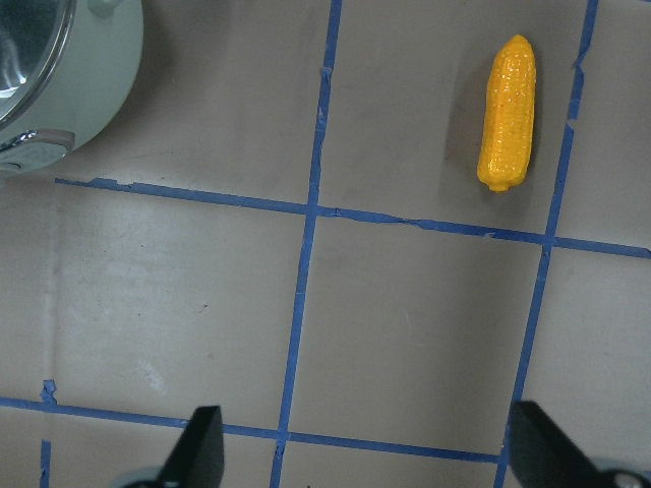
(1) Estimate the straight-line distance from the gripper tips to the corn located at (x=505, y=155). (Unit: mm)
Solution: 325 millimeters from the fingertips.
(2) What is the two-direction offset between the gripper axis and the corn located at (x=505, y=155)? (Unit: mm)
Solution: Go 144 millimeters right and 113 millimeters up.
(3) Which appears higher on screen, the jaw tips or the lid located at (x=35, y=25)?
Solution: The lid located at (x=35, y=25) is higher in the image.
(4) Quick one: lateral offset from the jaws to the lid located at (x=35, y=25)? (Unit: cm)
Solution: Best guess: 26.1 centimeters left.
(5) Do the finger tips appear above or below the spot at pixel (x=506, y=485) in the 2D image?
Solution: In the 2D image, the finger tips are above the spot at pixel (x=506, y=485).
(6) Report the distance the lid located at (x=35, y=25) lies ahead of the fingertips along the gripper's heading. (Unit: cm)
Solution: 25.7 centimeters forward.
